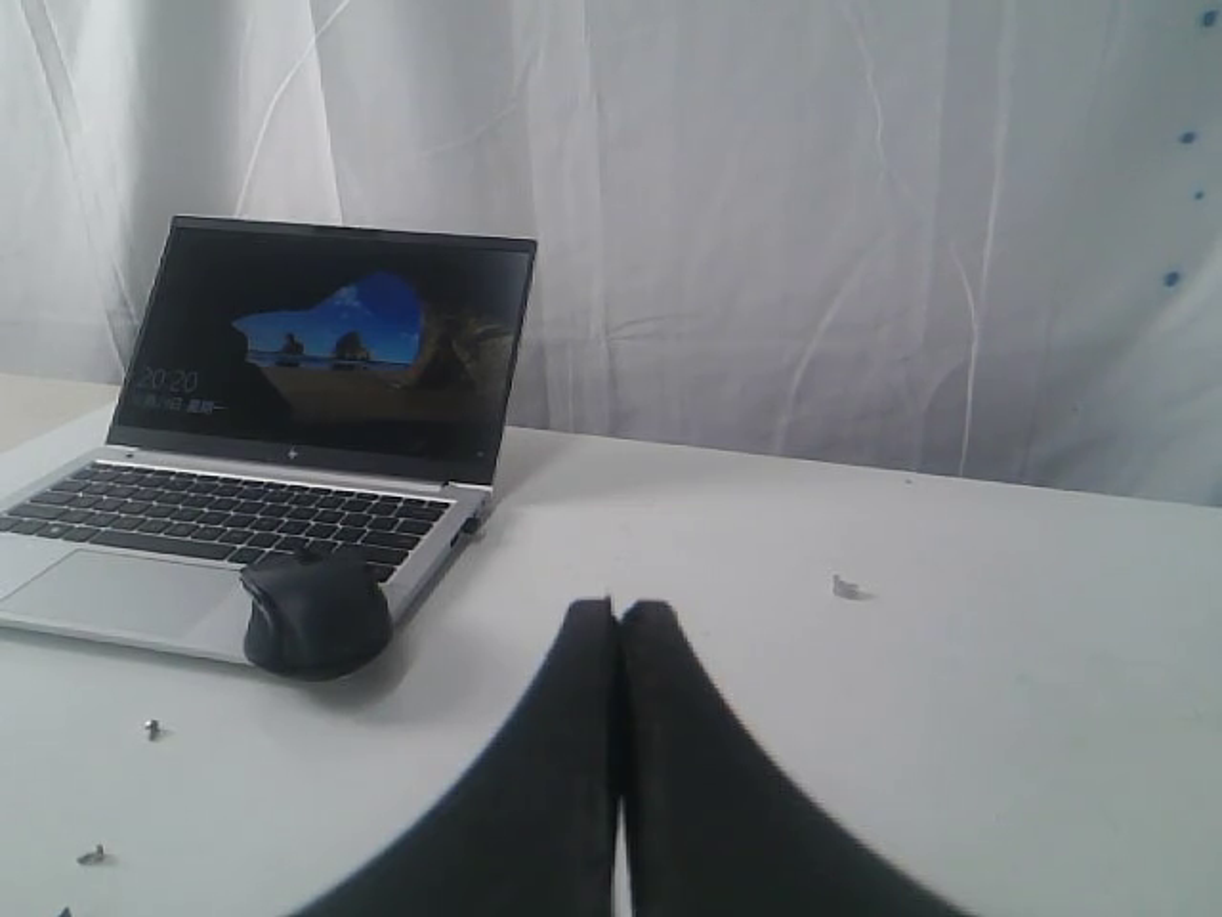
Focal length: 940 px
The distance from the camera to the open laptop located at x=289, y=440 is 68.2 cm.
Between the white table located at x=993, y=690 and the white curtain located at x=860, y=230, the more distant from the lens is the white curtain.
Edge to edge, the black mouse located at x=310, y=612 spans 6.8 cm.
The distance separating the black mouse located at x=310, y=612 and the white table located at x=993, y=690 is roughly 34.2 cm.
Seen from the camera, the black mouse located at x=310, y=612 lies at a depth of 45.6 cm.
